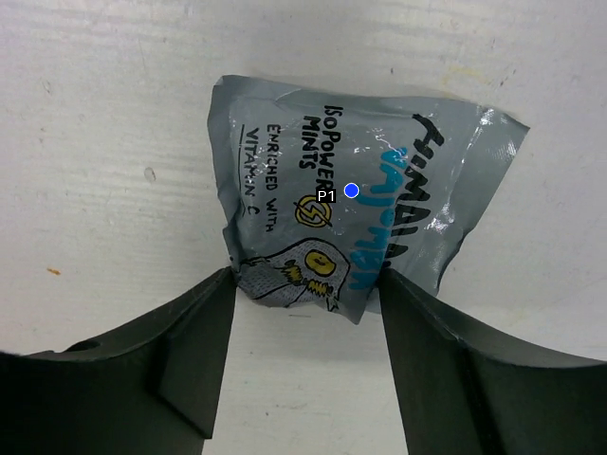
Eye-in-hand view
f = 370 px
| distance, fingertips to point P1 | 5.0 centimetres |
